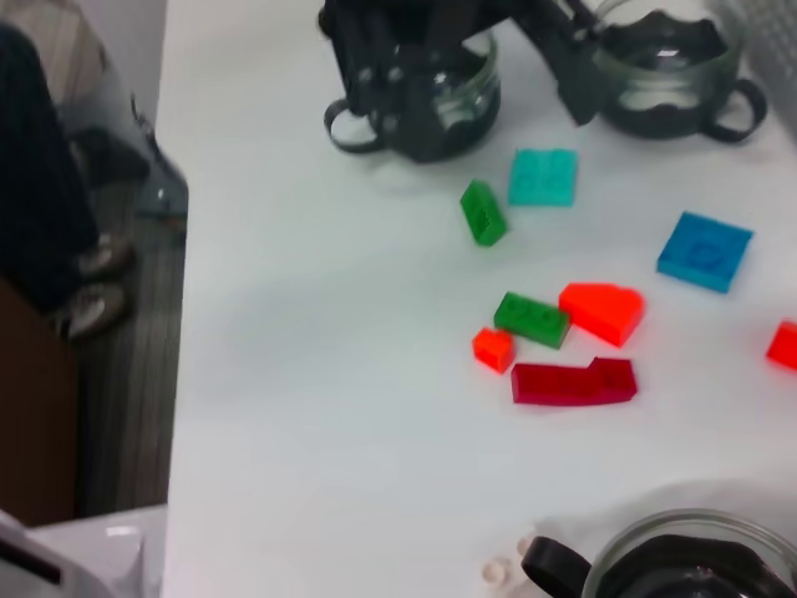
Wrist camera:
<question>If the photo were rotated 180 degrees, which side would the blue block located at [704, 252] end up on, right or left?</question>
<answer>Left</answer>
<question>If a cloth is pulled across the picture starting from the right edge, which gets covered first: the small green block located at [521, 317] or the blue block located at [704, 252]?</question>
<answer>The blue block</answer>
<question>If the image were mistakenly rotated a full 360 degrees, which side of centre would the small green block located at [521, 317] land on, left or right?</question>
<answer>Right</answer>
